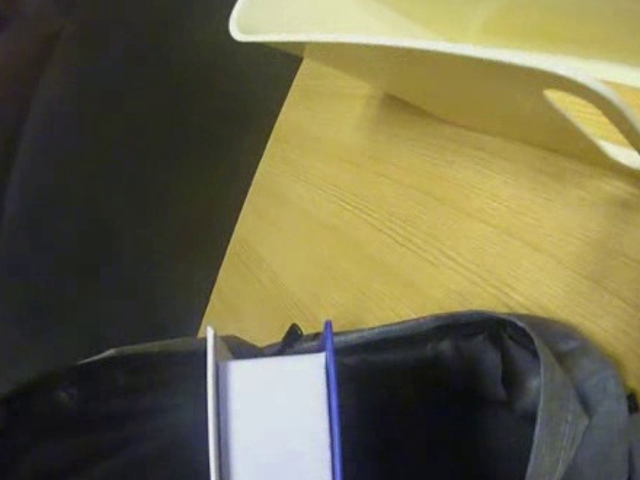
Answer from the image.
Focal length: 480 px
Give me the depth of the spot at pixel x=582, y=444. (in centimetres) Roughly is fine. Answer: 17
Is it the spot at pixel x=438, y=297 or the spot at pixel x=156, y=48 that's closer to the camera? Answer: spot at pixel x=438, y=297
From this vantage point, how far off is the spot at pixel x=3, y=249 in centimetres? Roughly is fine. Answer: 47
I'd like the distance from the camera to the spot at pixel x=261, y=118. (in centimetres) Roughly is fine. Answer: 62
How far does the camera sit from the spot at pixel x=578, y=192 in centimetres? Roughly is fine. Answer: 26
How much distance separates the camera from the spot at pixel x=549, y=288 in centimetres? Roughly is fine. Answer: 26
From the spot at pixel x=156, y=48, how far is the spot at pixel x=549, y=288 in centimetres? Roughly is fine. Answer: 49
